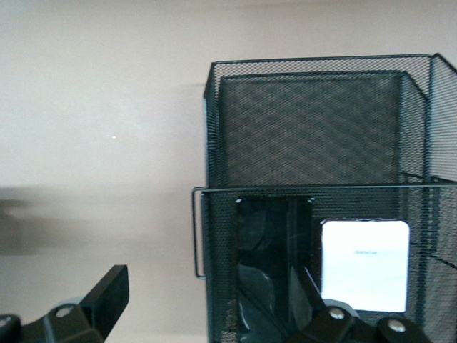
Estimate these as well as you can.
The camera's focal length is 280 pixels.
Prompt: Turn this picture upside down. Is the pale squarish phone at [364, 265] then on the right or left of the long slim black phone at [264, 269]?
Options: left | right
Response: left

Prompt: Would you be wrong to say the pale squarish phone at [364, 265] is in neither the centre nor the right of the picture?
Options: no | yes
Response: yes

